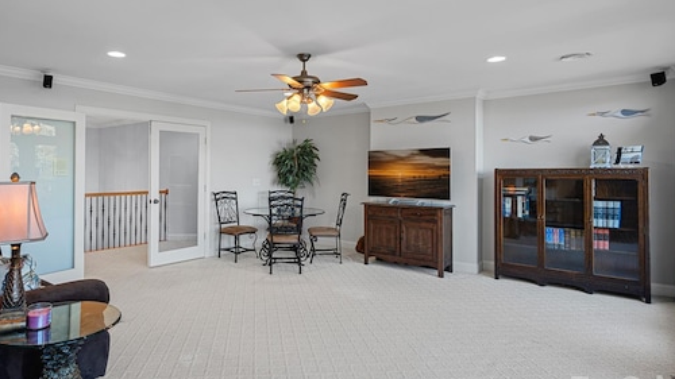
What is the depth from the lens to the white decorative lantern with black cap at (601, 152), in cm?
469.5
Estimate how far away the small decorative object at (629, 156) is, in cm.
453.3
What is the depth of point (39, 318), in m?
2.04
